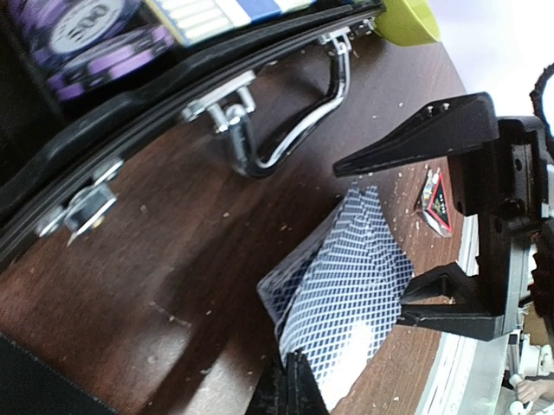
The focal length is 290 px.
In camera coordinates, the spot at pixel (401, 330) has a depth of 19.4cm.
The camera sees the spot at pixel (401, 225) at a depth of 20.8cm.
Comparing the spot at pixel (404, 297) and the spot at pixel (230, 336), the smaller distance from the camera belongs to the spot at pixel (230, 336).
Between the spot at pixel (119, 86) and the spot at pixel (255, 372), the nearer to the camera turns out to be the spot at pixel (119, 86).
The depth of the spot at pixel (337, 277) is 10.8cm.
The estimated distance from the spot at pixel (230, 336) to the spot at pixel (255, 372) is 2.2cm.
